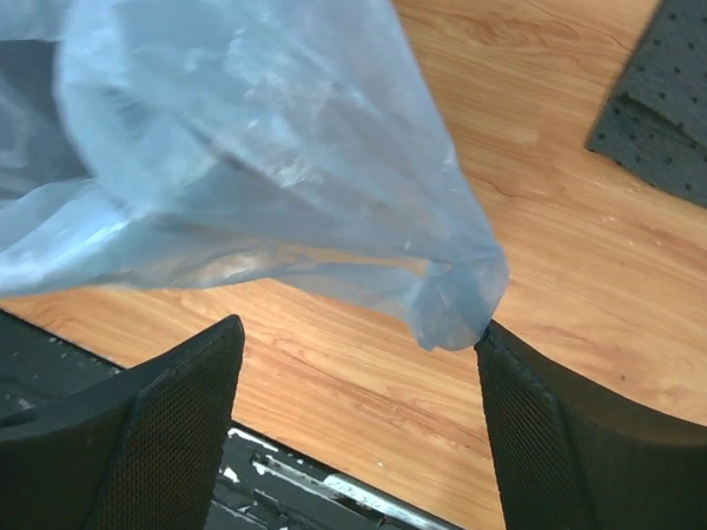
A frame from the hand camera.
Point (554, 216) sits 0.368 m from the camera.
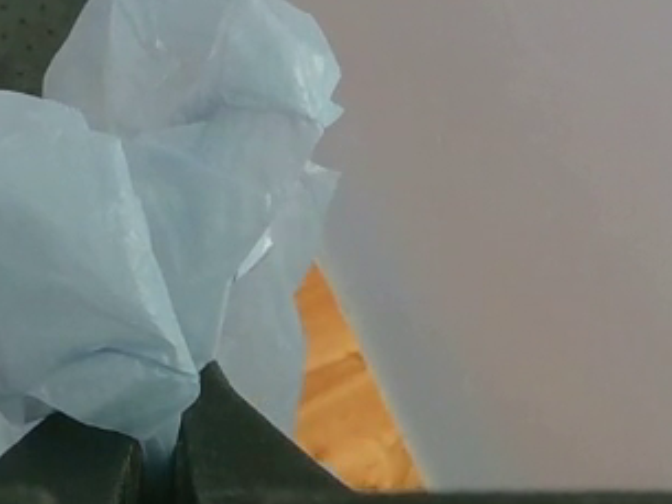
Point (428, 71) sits 0.803 m from the camera.
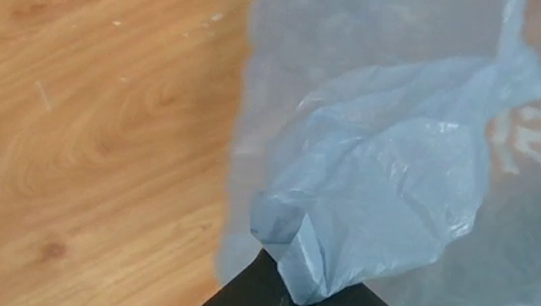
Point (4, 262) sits 0.384 m from the camera.
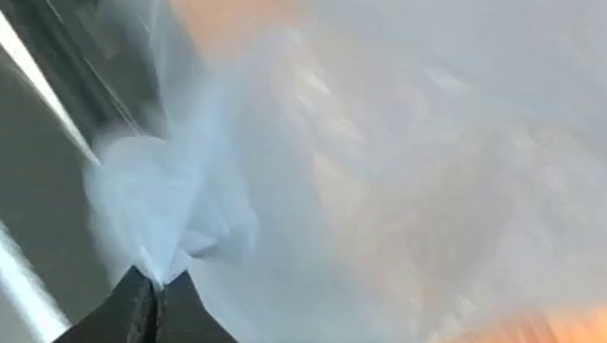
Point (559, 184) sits 0.326 m from the camera.
